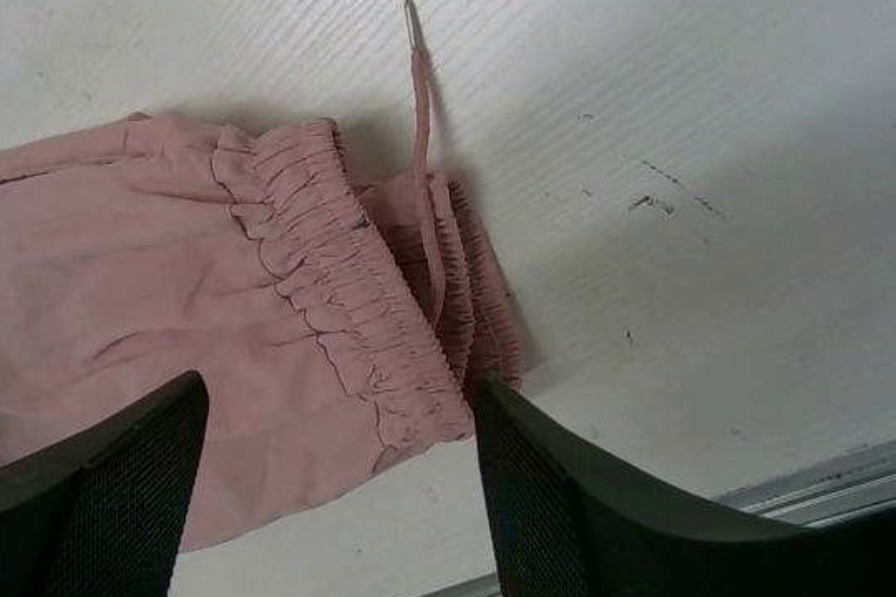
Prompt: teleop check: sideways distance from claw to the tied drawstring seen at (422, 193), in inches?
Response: Best guess: 1.1 in to the right.

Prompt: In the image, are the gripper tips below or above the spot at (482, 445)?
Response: In the image, the gripper tips are above the spot at (482, 445).

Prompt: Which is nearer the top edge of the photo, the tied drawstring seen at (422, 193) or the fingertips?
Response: The tied drawstring seen at (422, 193) is nearer the top of the photo than the fingertips.

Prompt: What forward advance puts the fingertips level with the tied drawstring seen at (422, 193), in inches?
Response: That'd be 4.2 in.

